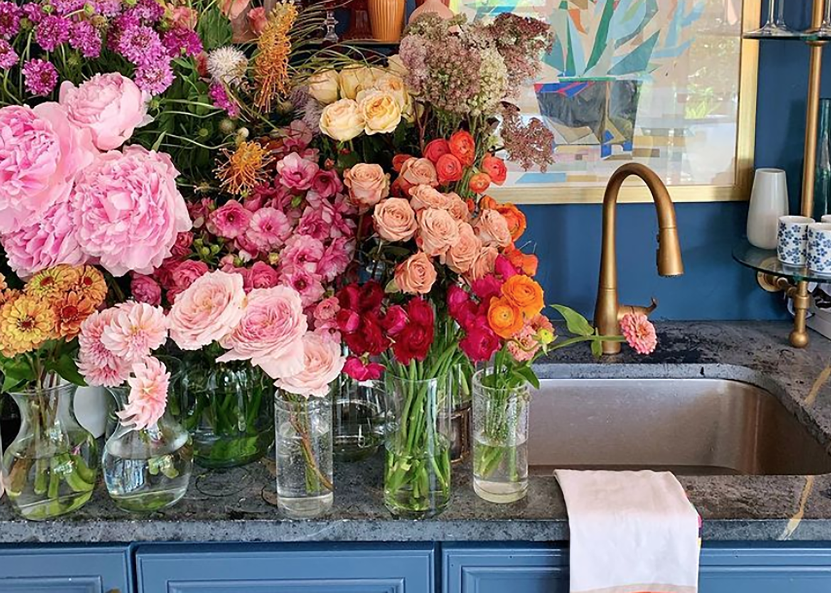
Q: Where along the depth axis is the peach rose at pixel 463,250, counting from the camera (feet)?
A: Its depth is about 7.0 feet.
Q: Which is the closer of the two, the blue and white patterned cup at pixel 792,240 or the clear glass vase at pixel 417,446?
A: the clear glass vase
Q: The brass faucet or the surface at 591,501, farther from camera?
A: The brass faucet sits farther back.
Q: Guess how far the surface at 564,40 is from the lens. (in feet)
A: Its depth is about 9.9 feet.
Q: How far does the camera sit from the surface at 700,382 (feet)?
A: Roughly 9.6 feet.
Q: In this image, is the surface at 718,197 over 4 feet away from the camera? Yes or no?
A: Yes.
